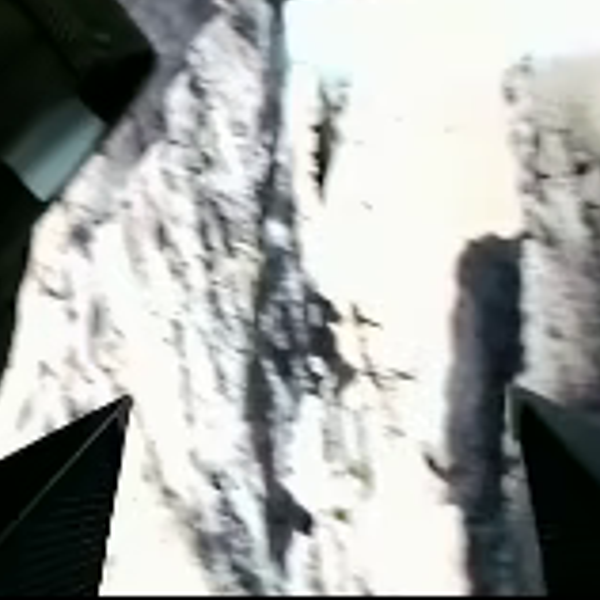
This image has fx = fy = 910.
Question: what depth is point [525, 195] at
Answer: Its depth is about 0.329 m.

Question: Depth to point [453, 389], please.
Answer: 0.321 m, roughly.

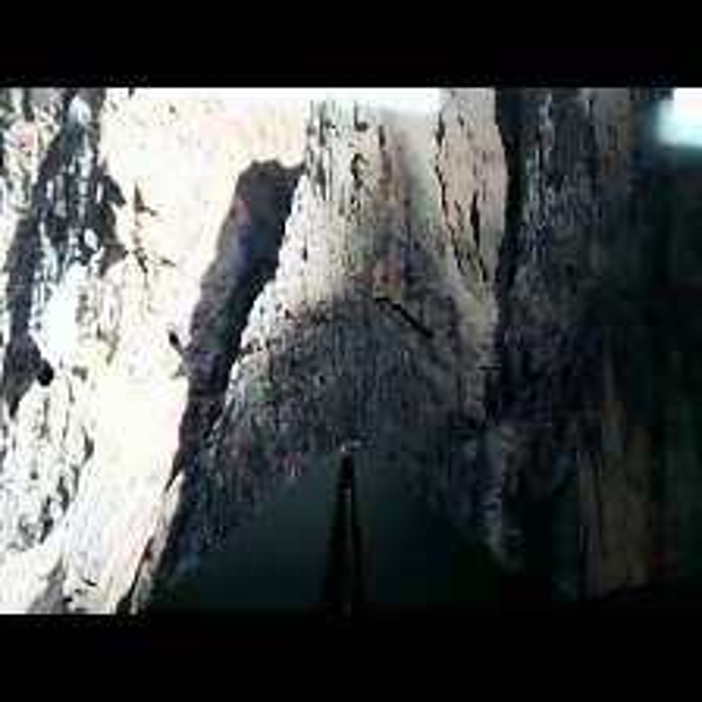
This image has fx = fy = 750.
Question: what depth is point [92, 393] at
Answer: Its depth is about 0.278 m.

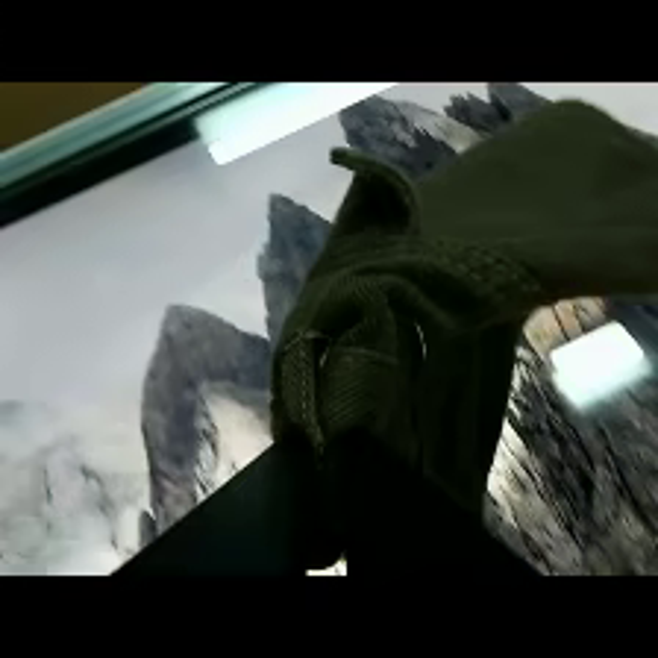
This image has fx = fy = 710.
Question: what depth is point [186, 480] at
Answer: Its depth is about 0.542 m.

